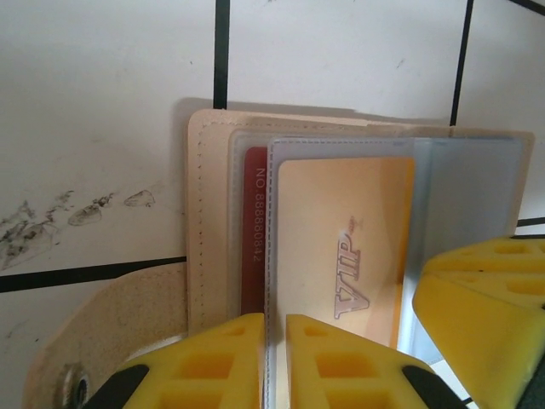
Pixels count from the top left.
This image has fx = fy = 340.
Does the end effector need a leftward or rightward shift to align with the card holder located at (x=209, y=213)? Left, no doubt.
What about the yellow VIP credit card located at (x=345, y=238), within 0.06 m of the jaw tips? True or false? True.
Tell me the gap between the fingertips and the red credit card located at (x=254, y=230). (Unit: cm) Estimated at 3 cm.
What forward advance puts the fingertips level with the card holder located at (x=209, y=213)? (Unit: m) Still 0.01 m.
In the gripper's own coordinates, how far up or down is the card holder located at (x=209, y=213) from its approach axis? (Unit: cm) The gripper should go 3 cm up.
